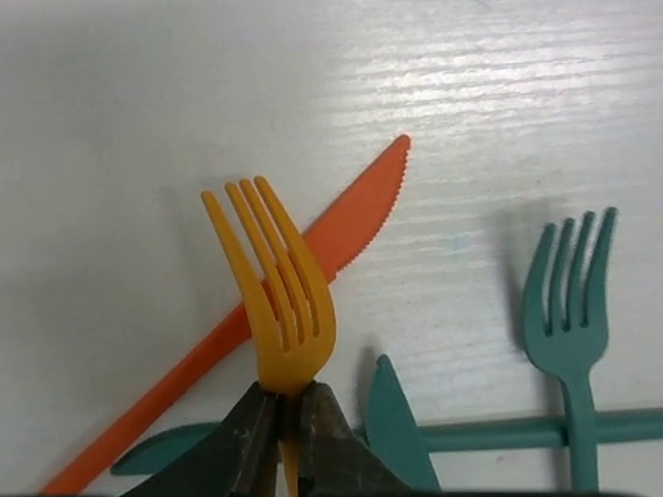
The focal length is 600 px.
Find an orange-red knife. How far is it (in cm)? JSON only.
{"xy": [350, 221], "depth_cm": 14.8}
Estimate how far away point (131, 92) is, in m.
0.136
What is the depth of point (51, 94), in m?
0.135
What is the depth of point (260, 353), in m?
0.141
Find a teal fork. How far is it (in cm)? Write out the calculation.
Location: (565, 316)
Edges: (525, 345), (603, 351)
Apparent size = √((603 − 525)² + (351 − 345)²) = 78 px
Physical size ≈ 2.1 cm
Distance from the camera = focal length × physical size / apparent size = 600 × 2.1 / 78 = 16.2 cm
